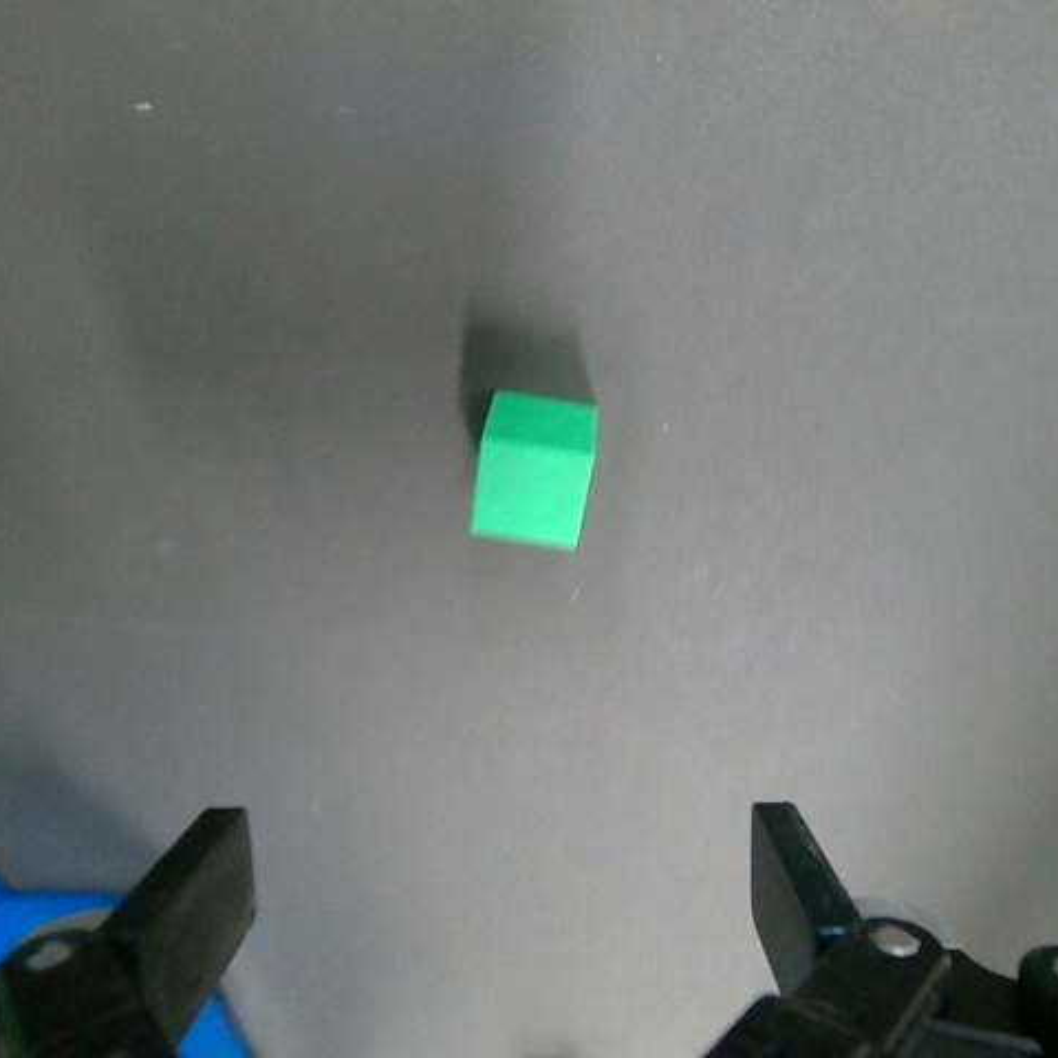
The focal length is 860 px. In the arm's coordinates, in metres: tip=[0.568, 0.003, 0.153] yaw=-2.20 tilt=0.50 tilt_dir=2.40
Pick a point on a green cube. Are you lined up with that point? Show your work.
Green cube: pixel (534, 468)
Going straight down, the gripper lands at: (546, 520)
Offset right in the picture ≈ -0.003 m
Offset up in the picture ≈ 0.018 m
Picture right, in the arm's axes = (cos(yaw), sin(yaw)) = (cos(-2.20), sin(-2.20)) = (-0.589, -0.808)
Picture up, in the arm's axes = (-sin(yaw), cos(yaw)) = (0.808, -0.589)
Move = offset right × picture right + offset up × picture up = -0.003 × (-0.589, -0.808) + 0.018 × (0.808, -0.589) = (0.016, -0.008) m
New position = tip + move = (0.568, 0.003) + (0.016, -0.008) = (0.584, -0.005) m
Distance to move = √(0.016² + (-0.008)²) = 0.018 m
Lined up (within 0.02 m)? 0.018 < 0.02, so yes
